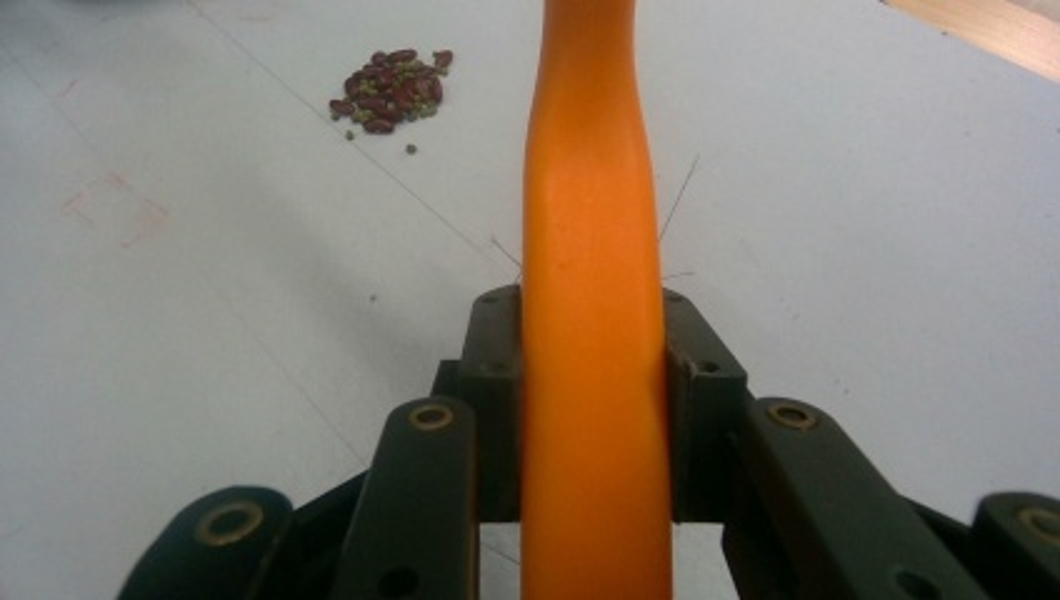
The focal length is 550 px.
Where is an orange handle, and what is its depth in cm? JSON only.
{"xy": [593, 418], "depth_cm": 7.9}
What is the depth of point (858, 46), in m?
0.311
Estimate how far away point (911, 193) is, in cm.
26.0
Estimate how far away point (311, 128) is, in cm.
27.1
